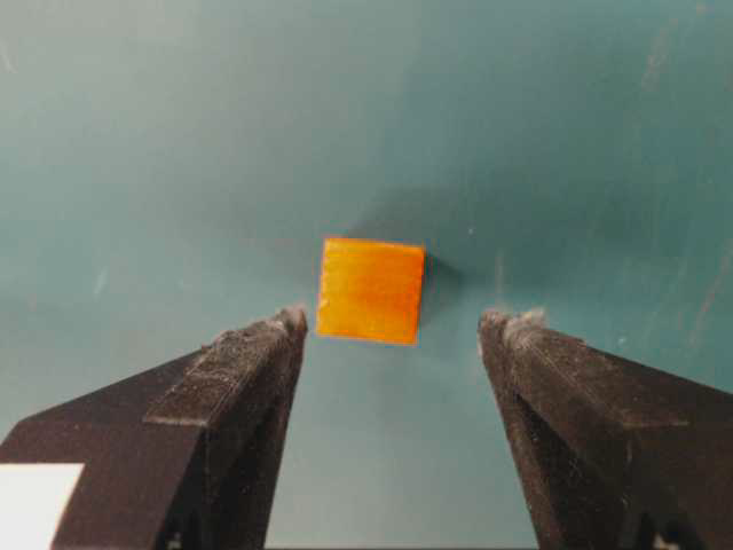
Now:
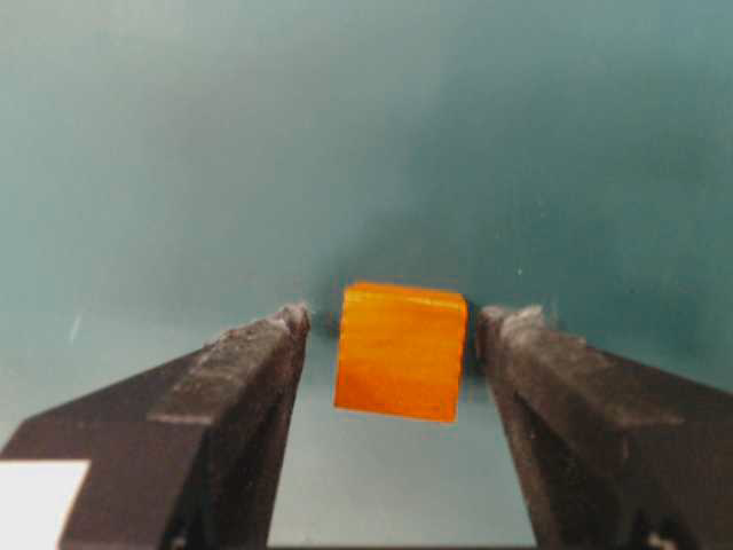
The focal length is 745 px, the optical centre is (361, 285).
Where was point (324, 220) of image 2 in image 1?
[313, 165]
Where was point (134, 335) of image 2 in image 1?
[153, 263]
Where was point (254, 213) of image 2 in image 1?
[255, 159]
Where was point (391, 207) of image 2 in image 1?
[368, 153]
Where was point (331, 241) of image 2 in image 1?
[319, 182]
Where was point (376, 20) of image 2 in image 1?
out of view
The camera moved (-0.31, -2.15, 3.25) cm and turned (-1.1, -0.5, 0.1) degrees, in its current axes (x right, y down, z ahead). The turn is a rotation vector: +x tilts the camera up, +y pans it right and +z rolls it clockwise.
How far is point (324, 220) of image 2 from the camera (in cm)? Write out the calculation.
Match in image 1: (313, 165)
Lens distortion: small
With the camera's turn undone = (313, 165) rotated by (1.1, 0.5, -0.1) degrees = (319, 150)
Shift in y = 150 − 220 = -70 px
Pixels from centre = 150 − 285 = -135 px
Depth = (focal length × move down − pixels from centre × move ahead) ÷ shift = (745 × (-2.15) − (-135) × 3.25) ÷ (-70) = (-1601.75 − (-438.75)) ÷ (-70) = -1163 ÷ (-70) = 16.6 cm
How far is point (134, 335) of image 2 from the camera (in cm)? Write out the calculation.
Match in image 1: (153, 263)
Lens distortion: small
With the camera's turn undone = (153, 263) rotated by (1.1, 0.5, -0.1) degrees = (160, 249)
Shift in y = 249 − 335 = -86 px
Pixels from centre = 249 − 285 = -36 px
Depth = (focal length × move down − pixels from centre × move ahead) ÷ shift = (745 × (-2.15) − (-36) × 3.25) ÷ (-86) = (-1601.75 − (-117)) ÷ (-86) = -1484.75 ÷ (-86) = 17.3 cm
